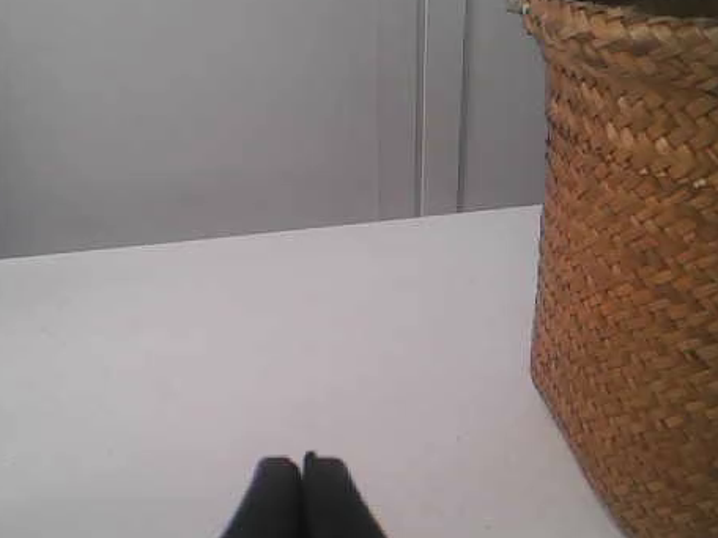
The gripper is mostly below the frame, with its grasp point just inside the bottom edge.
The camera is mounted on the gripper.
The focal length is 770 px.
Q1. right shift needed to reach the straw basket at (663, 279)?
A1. yes

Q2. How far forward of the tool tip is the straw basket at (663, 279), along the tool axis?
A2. 6.7 inches

